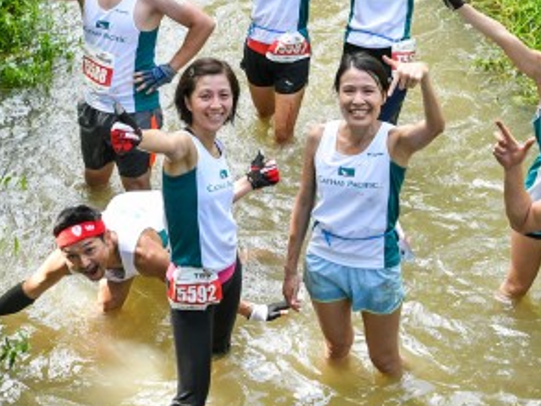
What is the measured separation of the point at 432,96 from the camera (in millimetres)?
4682

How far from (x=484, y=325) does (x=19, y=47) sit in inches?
194

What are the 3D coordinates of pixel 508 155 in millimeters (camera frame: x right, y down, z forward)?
(987, -194, 4340)

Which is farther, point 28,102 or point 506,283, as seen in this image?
point 28,102

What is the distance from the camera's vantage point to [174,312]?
5110 millimetres

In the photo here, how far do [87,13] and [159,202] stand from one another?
1.30 m

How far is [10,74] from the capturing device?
28.2ft

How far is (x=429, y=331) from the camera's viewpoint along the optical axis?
245 inches

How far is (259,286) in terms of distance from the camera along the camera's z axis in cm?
669

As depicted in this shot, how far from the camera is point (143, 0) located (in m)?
6.32

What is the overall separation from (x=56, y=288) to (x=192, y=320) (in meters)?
1.80

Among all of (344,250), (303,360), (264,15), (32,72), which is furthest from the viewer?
(32,72)

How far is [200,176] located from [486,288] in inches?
93.0

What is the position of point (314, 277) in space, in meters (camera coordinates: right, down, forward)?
(0.22, 0.36, 5.16)

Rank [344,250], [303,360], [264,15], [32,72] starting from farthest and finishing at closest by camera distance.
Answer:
1. [32,72]
2. [264,15]
3. [303,360]
4. [344,250]

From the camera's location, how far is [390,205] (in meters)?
5.04

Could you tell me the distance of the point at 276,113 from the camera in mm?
7699

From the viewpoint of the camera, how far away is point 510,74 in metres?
8.75

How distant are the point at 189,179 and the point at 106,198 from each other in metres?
2.55

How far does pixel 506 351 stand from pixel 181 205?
221 centimetres

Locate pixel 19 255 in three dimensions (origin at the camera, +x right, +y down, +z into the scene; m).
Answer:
(-1.60, 0.33, 6.92)

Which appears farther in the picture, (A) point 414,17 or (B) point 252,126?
(A) point 414,17
